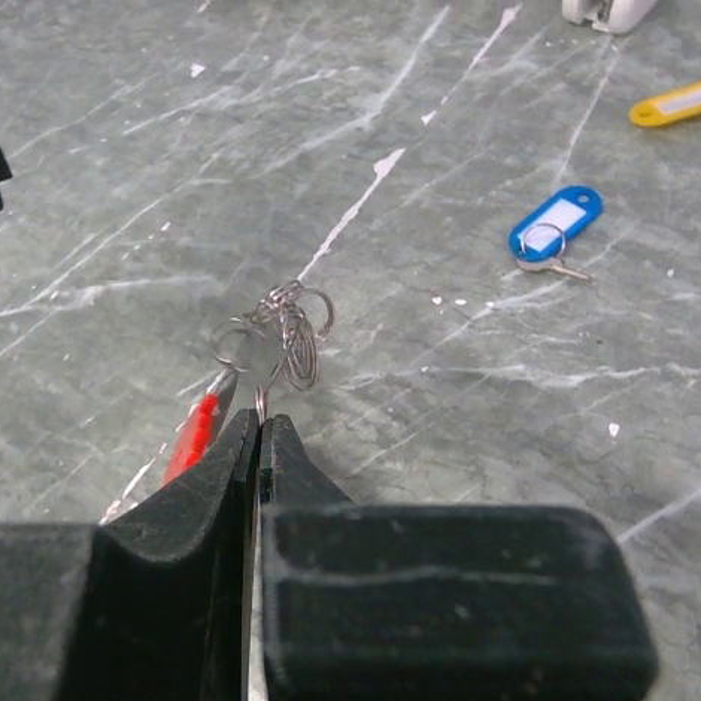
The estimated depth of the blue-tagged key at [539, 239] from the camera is 27.0 cm.
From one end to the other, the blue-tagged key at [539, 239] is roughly 5.0 cm.
